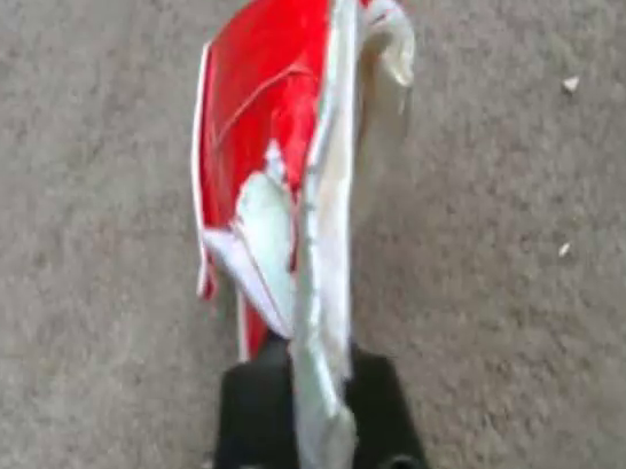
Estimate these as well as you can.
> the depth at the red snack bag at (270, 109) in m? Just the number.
0.123
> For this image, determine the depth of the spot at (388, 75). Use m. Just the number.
0.118
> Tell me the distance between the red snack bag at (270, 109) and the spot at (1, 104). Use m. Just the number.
0.160
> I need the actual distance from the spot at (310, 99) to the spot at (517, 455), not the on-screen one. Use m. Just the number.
0.091
